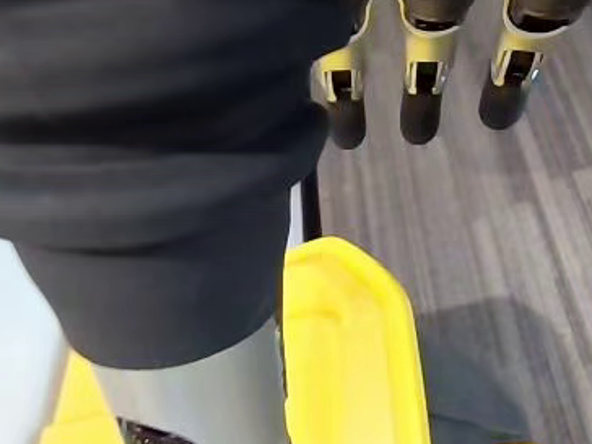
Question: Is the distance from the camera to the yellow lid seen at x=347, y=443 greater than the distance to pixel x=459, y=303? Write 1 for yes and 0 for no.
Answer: 0

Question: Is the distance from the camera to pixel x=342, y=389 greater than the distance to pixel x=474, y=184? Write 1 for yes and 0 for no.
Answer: 0

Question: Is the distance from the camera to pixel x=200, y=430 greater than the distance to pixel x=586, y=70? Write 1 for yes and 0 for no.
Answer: 0

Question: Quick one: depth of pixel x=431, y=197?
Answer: Roughly 77.6 cm

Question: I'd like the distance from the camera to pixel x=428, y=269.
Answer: Roughly 72.1 cm

